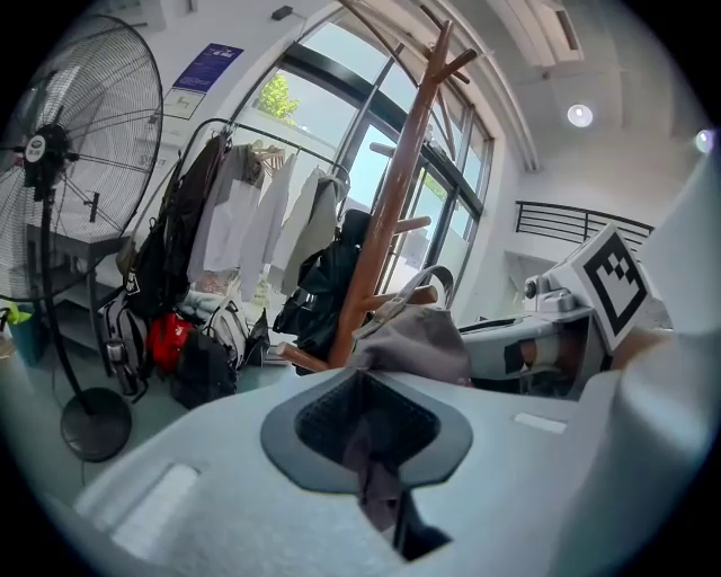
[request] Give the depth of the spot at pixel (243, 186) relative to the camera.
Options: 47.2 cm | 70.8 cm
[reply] 70.8 cm
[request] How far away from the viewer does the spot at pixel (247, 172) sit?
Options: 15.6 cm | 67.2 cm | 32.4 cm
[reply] 67.2 cm
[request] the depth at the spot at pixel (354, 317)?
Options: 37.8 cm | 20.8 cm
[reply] 20.8 cm
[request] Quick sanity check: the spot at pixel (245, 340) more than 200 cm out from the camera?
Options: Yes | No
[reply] No
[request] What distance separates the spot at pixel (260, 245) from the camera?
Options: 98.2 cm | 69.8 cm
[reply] 69.8 cm
